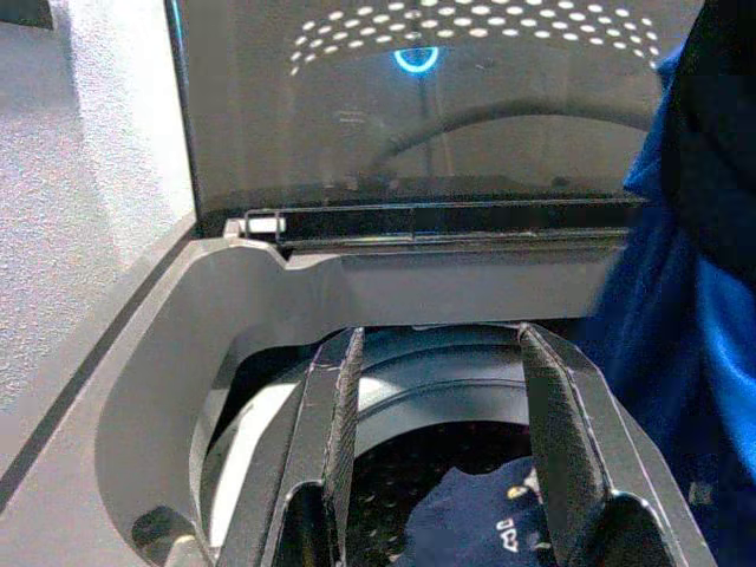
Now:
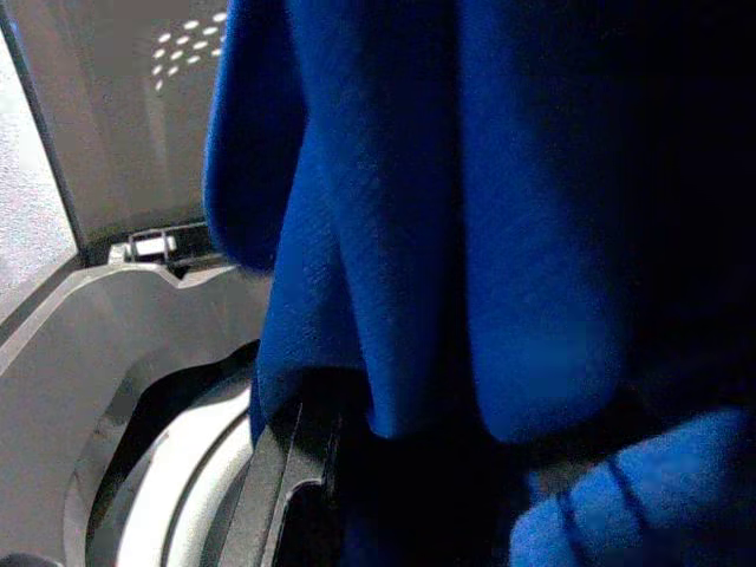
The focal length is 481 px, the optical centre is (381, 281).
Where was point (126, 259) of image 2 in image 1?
[240, 235]
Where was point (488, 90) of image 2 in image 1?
out of view
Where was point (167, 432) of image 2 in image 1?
[251, 405]
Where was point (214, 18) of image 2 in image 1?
[357, 12]
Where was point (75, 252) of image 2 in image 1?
[194, 221]
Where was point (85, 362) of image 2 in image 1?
[202, 329]
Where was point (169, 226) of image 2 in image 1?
[282, 207]
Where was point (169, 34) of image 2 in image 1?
[313, 24]
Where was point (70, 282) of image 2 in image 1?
[190, 251]
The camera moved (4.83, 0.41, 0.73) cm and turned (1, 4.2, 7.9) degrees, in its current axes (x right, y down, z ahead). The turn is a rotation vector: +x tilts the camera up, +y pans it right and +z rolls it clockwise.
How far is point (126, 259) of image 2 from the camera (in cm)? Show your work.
In image 1: (240, 235)
Lens distortion: small
Corrected for the turn = (240, 235) rotated by (-1, -4.2, -7.9) degrees = (197, 265)
Shift in x = 197 - 126 = 71 px
Pixels from centre = 197 - 381 = -184 px
Depth = (focal length * move right - pixels from centre * move ahead) / shift = (481 * 4.83 - (-184) * 0.73) / 71 = (2323.23 - (-134.32)) / 71 = 2457.55 / 71 = 34.6 cm
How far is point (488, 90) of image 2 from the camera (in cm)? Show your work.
In image 1: out of view, so can't triangulate
Depth by eye: about 5.0 cm
